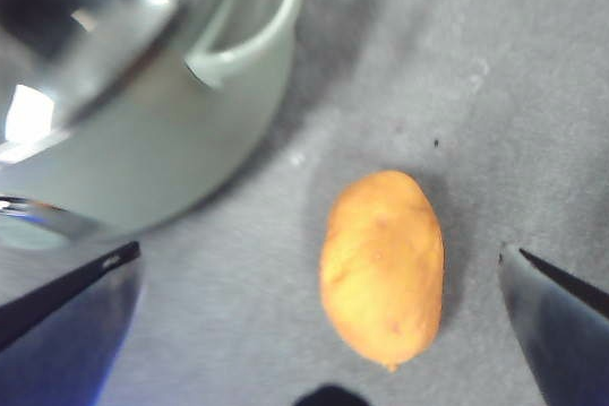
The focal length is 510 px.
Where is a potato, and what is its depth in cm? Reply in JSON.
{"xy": [383, 266], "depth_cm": 23.5}
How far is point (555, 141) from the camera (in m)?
0.295
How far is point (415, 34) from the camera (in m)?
0.336
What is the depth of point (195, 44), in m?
0.221
